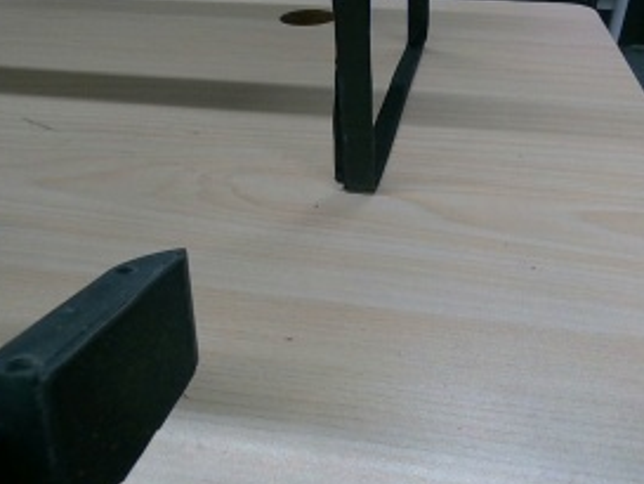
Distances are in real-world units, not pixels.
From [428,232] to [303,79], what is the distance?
175 mm

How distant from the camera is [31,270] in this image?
0.205 metres

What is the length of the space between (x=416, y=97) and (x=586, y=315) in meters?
0.182

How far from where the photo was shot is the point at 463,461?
0.129 m

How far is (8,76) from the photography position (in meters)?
0.366

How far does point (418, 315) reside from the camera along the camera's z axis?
0.555 feet

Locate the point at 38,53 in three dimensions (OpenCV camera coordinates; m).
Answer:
(-0.206, -0.139, 0.404)

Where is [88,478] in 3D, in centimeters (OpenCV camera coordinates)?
(-2.9, 2.9, 6.8)

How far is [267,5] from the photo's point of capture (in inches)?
18.72

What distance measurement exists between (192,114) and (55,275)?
13.4 cm

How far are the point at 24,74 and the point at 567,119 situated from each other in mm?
352

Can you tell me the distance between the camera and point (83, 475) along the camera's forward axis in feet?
0.221

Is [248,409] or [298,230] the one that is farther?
[298,230]

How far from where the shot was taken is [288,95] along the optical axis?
1.034ft

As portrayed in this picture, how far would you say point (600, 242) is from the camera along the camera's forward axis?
188mm

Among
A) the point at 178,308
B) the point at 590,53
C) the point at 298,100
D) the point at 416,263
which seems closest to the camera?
the point at 178,308

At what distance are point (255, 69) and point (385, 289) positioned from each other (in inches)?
8.99

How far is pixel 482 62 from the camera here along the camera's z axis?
343 millimetres

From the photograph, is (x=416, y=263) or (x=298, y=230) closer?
(x=416, y=263)

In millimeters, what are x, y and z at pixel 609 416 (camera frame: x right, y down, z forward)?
(80, 49, 133)

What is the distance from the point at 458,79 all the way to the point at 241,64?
0.148m

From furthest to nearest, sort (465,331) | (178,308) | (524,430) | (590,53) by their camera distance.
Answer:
1. (590,53)
2. (465,331)
3. (524,430)
4. (178,308)

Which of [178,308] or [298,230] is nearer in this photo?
[178,308]
